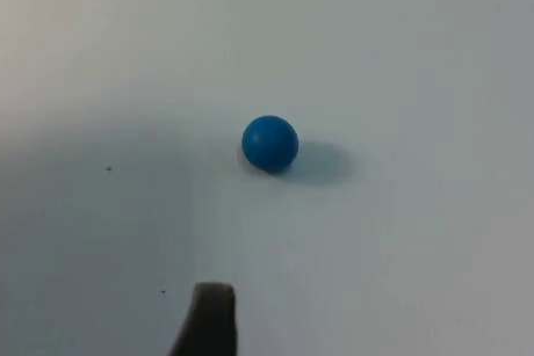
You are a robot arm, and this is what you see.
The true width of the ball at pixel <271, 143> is 43 millimeters.
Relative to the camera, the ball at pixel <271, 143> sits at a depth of 533 millimeters.
